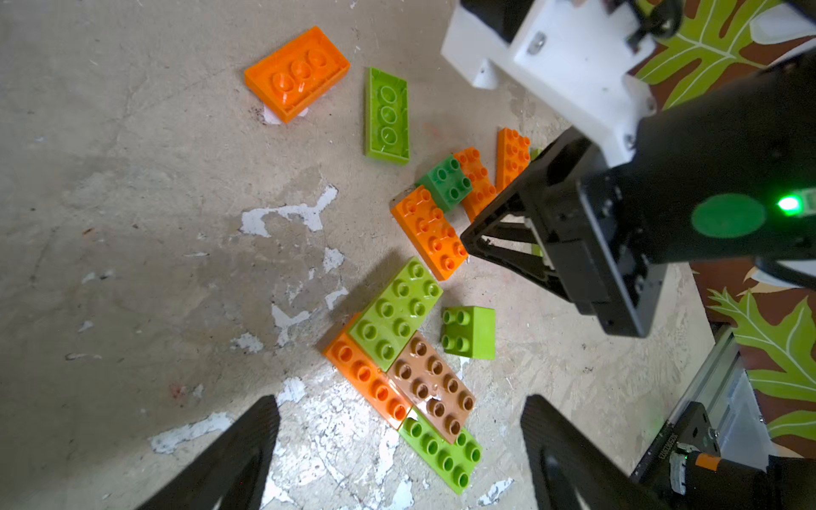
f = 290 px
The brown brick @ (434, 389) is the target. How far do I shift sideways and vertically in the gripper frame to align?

right 0.7 inches, down 2.6 inches

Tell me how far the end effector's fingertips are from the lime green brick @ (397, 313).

3.3 inches

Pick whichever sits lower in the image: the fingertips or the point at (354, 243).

the fingertips

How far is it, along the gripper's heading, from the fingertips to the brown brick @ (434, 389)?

2.4 inches

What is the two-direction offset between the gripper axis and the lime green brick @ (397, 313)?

left 0.2 inches, down 1.0 inches

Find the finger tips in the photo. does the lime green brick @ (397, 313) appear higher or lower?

higher

